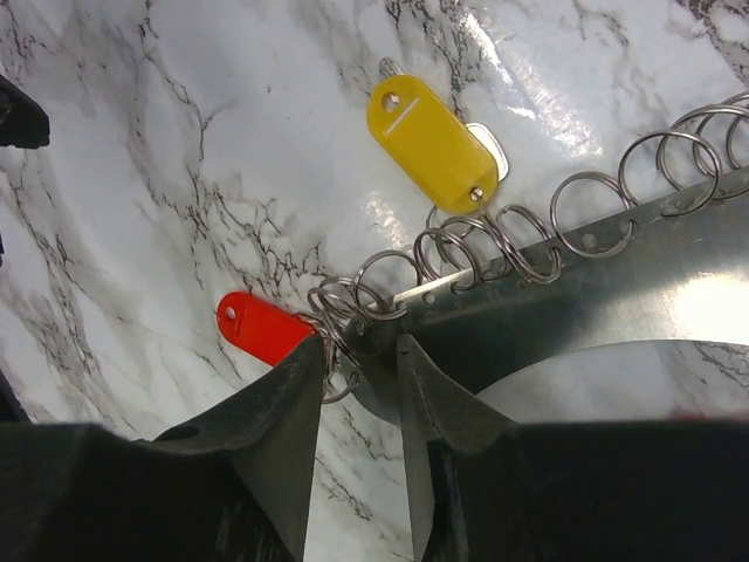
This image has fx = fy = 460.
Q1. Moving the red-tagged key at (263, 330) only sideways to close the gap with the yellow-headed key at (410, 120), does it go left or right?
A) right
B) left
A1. A

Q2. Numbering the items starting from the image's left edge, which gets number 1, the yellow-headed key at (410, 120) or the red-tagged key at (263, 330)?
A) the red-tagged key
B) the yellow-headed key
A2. A

